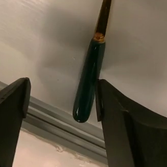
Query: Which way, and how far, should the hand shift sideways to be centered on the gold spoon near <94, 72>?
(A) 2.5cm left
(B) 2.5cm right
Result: (B) 2.5cm right
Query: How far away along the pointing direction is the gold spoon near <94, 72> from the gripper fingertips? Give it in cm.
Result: 0.8cm.
